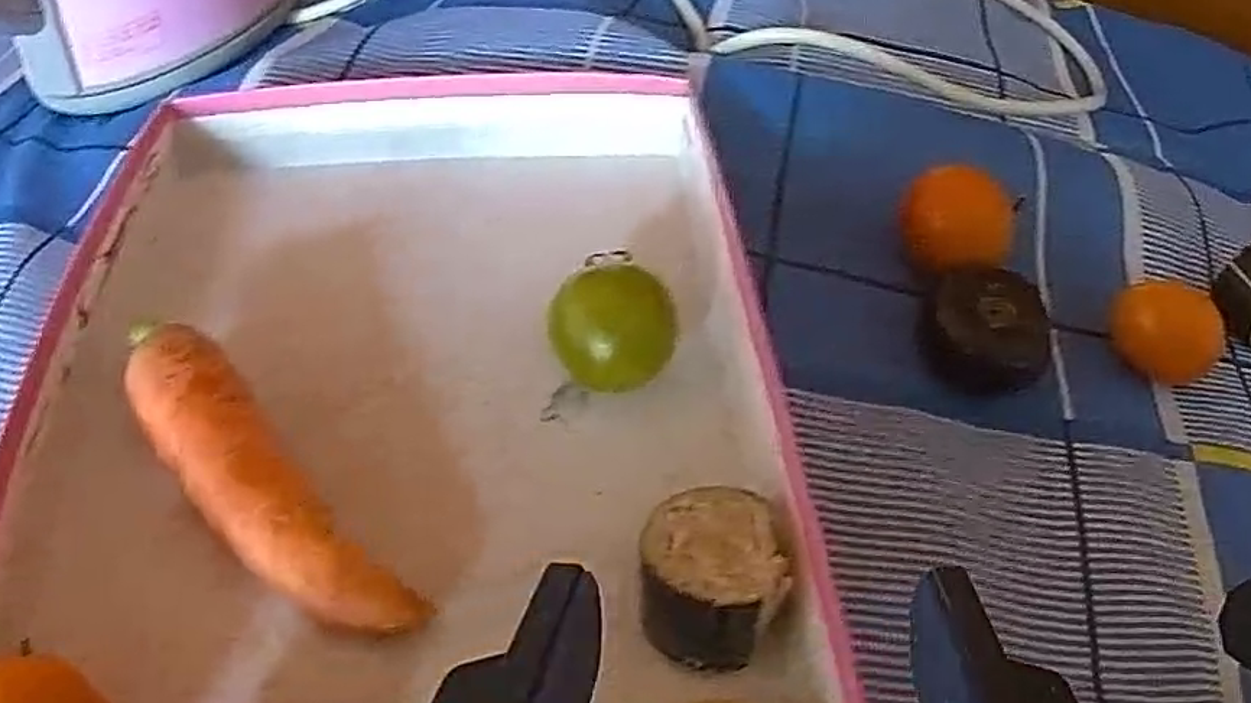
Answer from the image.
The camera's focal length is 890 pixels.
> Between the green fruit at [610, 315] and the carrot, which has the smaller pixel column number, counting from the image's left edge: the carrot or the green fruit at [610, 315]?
the carrot
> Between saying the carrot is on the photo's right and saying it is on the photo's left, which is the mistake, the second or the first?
the first
